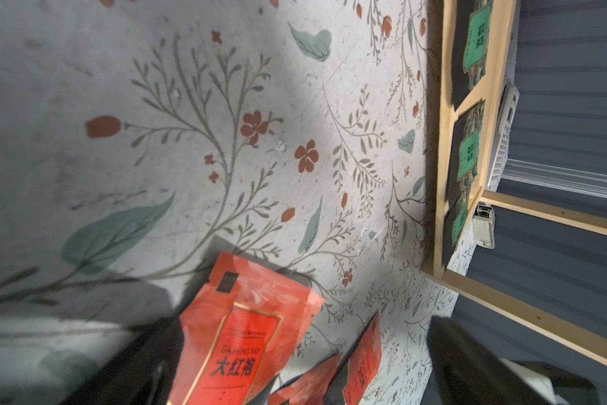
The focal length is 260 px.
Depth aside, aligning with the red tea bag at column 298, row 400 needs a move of 0.2 cm to the left and 11.5 cm down.
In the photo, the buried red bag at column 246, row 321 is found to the left of the gripper.
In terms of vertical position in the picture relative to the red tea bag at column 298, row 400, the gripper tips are further up.
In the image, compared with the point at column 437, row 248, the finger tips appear lower.
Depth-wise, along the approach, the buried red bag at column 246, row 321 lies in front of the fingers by 1.8 cm.
